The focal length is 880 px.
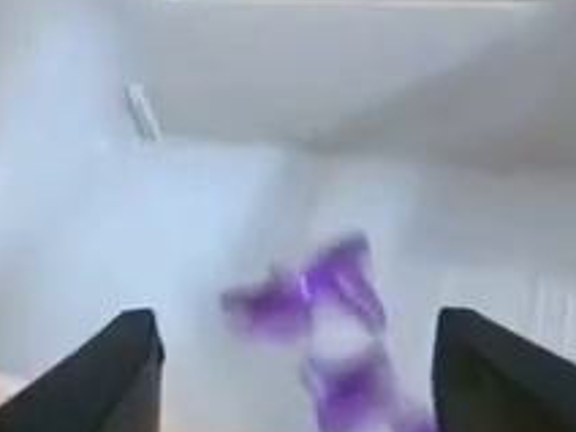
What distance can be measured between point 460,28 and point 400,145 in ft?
0.136

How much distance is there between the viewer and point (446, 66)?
226 millimetres

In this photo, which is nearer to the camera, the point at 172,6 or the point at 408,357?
the point at 408,357

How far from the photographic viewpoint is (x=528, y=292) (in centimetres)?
22.0

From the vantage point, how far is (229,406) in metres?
0.216

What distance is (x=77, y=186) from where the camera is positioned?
267 mm

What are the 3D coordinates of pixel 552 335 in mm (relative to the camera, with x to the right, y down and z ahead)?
(62, 28, 212)

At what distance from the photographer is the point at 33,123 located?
0.253 metres

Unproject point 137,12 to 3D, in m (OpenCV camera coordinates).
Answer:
(-0.044, -0.060, 0.253)

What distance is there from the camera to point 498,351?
0.300 ft

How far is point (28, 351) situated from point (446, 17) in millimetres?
142

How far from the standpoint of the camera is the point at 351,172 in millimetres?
255

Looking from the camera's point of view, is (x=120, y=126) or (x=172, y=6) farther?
(x=120, y=126)

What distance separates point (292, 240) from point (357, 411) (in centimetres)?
5.7

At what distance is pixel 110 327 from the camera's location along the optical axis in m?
0.097

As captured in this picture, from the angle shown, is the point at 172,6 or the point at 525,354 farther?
the point at 172,6

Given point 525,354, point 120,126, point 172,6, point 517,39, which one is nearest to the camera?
point 525,354

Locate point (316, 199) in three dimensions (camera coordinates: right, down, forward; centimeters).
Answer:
(0.8, -0.5, 25.3)

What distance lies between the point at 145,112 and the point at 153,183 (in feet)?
0.075

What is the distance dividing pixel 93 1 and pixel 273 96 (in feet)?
0.195

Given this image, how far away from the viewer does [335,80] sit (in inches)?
9.57

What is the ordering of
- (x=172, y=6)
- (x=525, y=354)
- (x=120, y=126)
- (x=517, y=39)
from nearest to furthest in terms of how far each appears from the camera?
(x=525, y=354) < (x=517, y=39) < (x=172, y=6) < (x=120, y=126)

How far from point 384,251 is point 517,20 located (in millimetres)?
68
